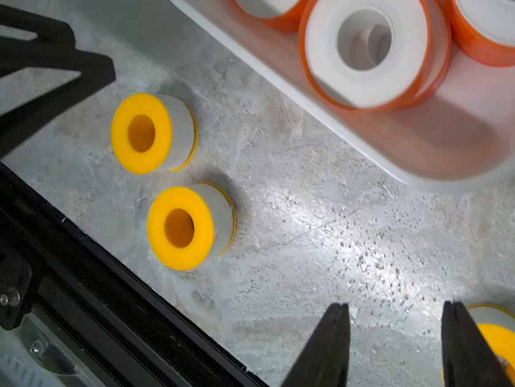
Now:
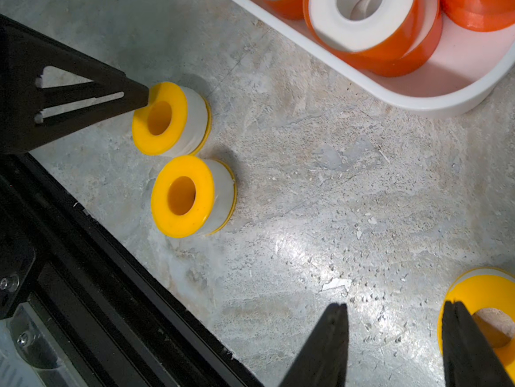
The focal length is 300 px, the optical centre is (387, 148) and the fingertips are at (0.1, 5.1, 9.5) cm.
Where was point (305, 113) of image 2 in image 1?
[302, 139]
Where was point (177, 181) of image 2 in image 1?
[173, 213]
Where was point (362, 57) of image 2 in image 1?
[366, 111]
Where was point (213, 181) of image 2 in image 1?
[211, 215]
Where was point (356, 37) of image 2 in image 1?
[360, 91]
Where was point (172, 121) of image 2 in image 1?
[156, 137]
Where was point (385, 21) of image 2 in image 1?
[392, 78]
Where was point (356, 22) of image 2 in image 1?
[360, 72]
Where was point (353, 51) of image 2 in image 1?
[356, 106]
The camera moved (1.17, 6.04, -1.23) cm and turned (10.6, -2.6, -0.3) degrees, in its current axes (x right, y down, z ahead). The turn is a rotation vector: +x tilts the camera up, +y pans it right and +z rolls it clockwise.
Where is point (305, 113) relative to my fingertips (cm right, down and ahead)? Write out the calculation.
Match in image 1: (302, 139)
Lens distortion: small
With the camera's turn undone = (302, 139) rotated by (-10.6, 2.6, 0.3) degrees = (316, 194)
Shift in y = 194 - 113 = 81 px
Pixels from centre = 194 - 148 = 46 px
Depth = (focal length · move down - pixels from centre · move ahead) / shift = (300 · 6.04 - 46 · (-1.23)) / 81 = (1812 - (-56.58)) / 81 = 1868.58 / 81 = 23.1 cm
Right of the camera ≈ -6.3 cm
Down from the camera ≈ -2.5 cm
From the fingertips = (right, down, depth) - fingertips = (-6.3, -2.5, 23.1) - (0.1, 5.1, 9.5) = (-6.4, -7.6, 13.6) cm
Would closing now pinch that exact spot? no
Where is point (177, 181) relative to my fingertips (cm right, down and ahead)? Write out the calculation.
Match in image 1: (173, 213)
Lens distortion: small
With the camera's turn undone = (173, 213) rotated by (-10.6, 2.6, 0.3) degrees = (181, 270)
Shift in y = 270 - 181 = 89 px
Pixels from centre = 270 - 148 = 122 px
Depth = (focal length · move down - pixels from centre · move ahead) / shift = (300 · 6.04 - 122 · (-1.23)) / 89 = (1812 - (-150.06)) / 89 = 1962.06 / 89 = 22.0 cm
Right of the camera ≈ -15.5 cm
Down from the camera ≈ 2.3 cm
From the fingertips = (right, down, depth) - fingertips = (-15.5, 2.3, 22.0) - (0.1, 5.1, 9.5) = (-15.6, -2.8, 12.5) cm
Would closing now pinch that exact spot? no
